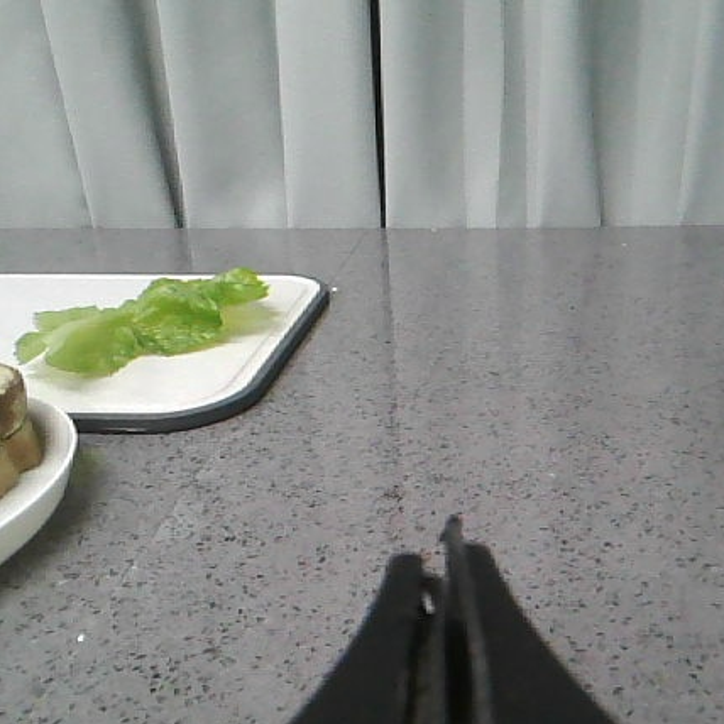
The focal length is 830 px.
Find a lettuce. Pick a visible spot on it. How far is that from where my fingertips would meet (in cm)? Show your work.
Where the fingertips would meet: pixel (447, 615), depth ≈ 11.7 cm
Lettuce: pixel (178, 317), depth ≈ 47.2 cm
Forward = object depth - fingertip depth = 47.2 - 11.7 = 35.5 cm
Right of the fingertips ≈ -14.3 cm
Down from the fingertips ≈ -7.1 cm
Total distance = √(forward² + right² + down²) = √(35.5² + (-14.3)² + (-7.1)²) = 38.9 cm
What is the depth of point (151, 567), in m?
0.289
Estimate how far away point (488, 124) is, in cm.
73.1
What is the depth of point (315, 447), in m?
0.369
